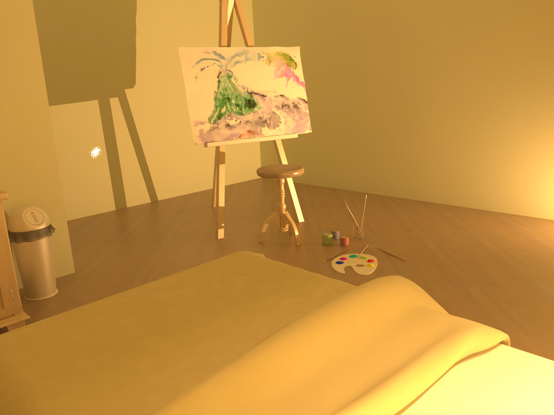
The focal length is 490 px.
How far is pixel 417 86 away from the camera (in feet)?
14.6

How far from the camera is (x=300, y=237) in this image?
3.71 m

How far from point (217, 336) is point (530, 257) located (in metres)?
2.44

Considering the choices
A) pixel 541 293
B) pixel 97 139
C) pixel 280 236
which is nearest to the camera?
pixel 541 293

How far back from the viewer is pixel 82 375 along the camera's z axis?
1277 mm

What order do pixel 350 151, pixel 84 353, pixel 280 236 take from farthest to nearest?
pixel 350 151
pixel 280 236
pixel 84 353

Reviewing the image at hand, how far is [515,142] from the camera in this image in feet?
13.0

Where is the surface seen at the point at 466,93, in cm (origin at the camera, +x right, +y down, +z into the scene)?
(162, -98, 414)

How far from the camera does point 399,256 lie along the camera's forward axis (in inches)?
127

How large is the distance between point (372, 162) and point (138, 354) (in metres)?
3.95

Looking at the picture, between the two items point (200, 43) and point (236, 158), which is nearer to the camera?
point (200, 43)

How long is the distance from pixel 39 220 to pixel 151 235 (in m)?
1.25

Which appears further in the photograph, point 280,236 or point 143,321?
point 280,236

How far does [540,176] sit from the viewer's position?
3.86m

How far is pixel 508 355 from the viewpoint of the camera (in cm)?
135

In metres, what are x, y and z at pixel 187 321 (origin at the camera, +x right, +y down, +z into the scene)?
(-0.28, 0.36, 1.54)

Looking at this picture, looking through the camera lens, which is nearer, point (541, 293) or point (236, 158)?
point (541, 293)

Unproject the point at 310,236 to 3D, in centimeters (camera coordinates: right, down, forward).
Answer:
(26, 22, 374)

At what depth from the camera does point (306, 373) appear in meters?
1.23

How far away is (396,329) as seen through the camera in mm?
1442

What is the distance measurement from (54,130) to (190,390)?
3.87 m

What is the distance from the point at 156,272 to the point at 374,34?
10.1ft

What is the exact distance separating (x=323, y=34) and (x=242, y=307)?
13.5ft
